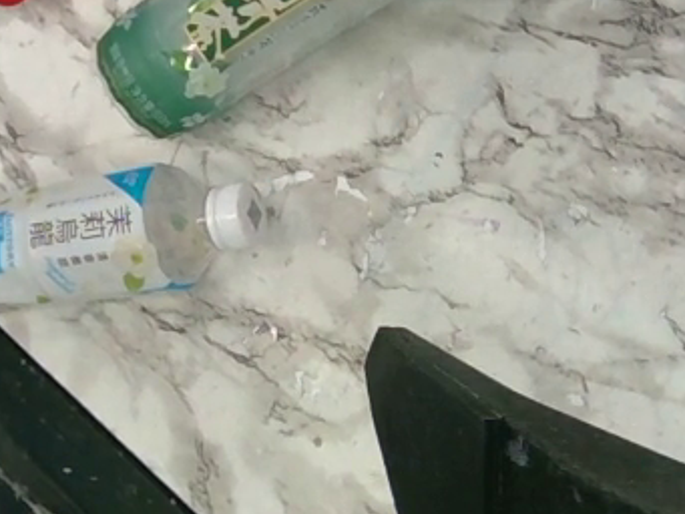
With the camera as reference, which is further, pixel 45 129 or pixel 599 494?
pixel 45 129

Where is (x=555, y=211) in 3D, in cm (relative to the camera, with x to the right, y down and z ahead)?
(8.3, -1.8, 37.8)

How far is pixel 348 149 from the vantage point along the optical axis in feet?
1.355

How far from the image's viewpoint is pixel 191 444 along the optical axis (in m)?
0.435

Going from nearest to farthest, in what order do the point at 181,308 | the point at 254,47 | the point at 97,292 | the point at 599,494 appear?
the point at 599,494 < the point at 254,47 < the point at 97,292 < the point at 181,308

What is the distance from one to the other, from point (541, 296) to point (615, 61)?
9.7cm

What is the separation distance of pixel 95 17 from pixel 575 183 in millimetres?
273

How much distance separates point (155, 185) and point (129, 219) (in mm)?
20

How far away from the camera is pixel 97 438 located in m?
0.458

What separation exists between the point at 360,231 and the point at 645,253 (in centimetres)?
11.5

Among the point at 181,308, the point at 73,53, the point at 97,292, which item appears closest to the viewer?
the point at 97,292

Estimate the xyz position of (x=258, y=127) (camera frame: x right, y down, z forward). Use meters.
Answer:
(-0.043, -0.064, 0.432)

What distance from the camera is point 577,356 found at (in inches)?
14.62

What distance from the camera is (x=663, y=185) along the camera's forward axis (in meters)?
0.363

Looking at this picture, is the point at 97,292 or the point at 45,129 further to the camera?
the point at 45,129

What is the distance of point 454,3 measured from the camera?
39.9cm

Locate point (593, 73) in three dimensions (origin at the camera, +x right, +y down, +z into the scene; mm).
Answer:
(97, -74, 375)

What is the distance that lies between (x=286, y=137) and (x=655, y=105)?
0.515 ft

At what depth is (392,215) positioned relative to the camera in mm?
403

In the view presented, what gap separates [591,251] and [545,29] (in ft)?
0.308

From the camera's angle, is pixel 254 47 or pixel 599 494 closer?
pixel 599 494

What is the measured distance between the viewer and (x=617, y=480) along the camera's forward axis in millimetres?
89

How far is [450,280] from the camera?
0.392 m
